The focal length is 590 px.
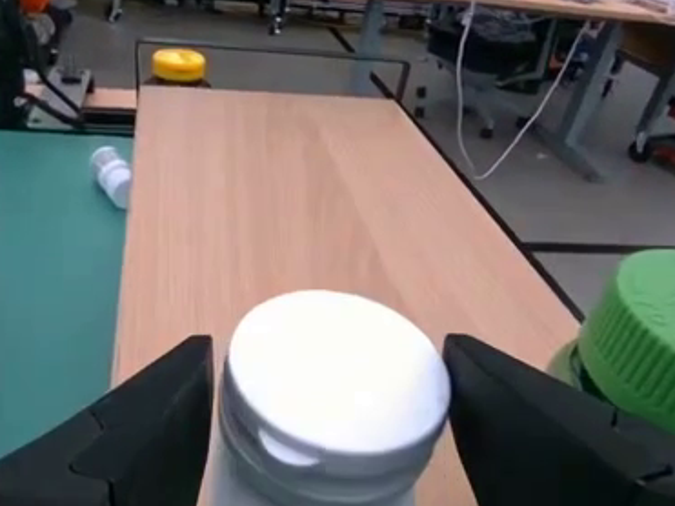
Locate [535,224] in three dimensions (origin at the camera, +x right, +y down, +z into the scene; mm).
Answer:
(803, -115, 2528)

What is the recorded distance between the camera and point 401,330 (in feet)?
0.349

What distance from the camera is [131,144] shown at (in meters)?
0.630

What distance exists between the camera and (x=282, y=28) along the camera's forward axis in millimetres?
4299

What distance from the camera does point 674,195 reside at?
3019mm

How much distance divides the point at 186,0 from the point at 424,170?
4659 millimetres

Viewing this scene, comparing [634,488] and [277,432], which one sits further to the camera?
[277,432]

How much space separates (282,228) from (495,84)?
324.7cm

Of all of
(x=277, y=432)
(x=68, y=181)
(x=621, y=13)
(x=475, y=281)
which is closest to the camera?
(x=277, y=432)

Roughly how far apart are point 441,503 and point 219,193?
0.189 metres

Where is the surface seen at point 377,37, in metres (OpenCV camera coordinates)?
(0.175, -0.981, 2.729)

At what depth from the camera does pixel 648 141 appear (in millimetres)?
3330

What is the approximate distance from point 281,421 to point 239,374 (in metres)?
0.011

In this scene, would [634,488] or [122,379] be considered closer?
[634,488]

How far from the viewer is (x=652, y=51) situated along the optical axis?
311.0cm

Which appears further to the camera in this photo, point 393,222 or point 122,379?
point 393,222

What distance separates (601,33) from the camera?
3085mm

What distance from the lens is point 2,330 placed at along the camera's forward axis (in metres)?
0.388

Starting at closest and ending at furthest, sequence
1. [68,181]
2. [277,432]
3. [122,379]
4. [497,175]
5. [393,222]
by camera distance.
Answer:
[277,432] → [122,379] → [393,222] → [68,181] → [497,175]

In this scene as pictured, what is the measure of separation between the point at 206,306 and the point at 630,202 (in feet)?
9.834

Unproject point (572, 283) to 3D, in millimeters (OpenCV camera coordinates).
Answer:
(829, 108, 2212)

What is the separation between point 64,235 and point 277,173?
0.254m

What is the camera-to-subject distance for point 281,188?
1.061 ft
